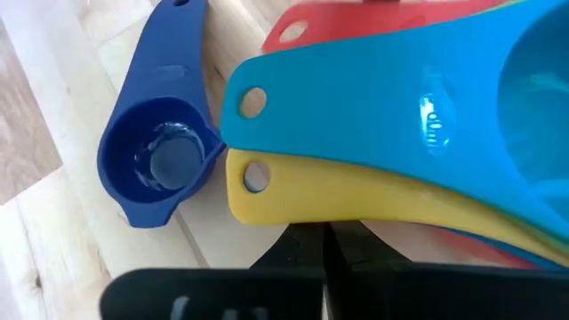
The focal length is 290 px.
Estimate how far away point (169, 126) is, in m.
0.141
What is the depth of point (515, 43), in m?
0.064
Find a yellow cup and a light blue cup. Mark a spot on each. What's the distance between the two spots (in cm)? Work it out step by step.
Yellow cup: pixel (356, 200), depth: about 7.7 cm
Light blue cup: pixel (418, 106), depth: about 6.9 cm
Gap across the image: about 2.7 cm
Depth gap = 7.7 - 6.9 = 0.8 cm
Distance = sqrt(gap across the image^2 + depth gap^2) = sqrt(2.7^2 + 0.8^2) = 2.8 cm
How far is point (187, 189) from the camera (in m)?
0.117
